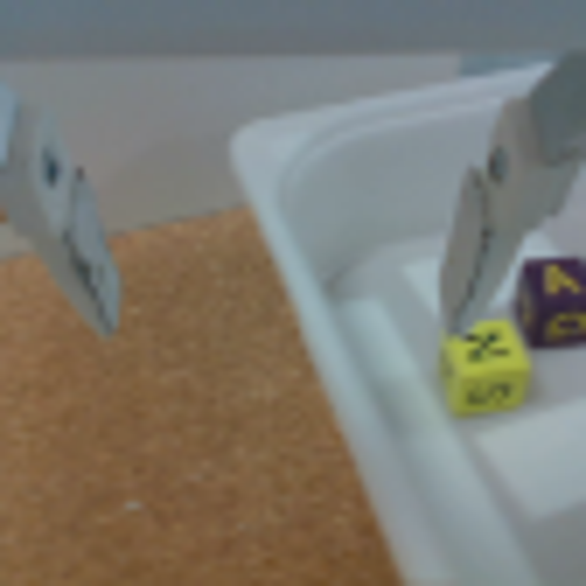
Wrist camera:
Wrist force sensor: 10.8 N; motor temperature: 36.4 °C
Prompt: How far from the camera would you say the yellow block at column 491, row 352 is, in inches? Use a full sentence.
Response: The camera is separated from the yellow block at column 491, row 352 by 14.4 in.

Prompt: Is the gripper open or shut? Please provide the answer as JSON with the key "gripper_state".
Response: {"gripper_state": "open"}

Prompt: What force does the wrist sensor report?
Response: 10.8 N

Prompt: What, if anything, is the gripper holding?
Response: The gripper is not holding anything between its fingers.

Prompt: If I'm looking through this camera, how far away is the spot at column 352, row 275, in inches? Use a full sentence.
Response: In this image, the depth of the spot at column 352, row 275 is roughly 17.7 in.

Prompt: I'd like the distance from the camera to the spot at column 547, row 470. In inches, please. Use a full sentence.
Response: The camera depth at the spot at column 547, row 470 is 14.0 in.

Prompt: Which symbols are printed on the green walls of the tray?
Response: The tray is white, with no visible symbols.

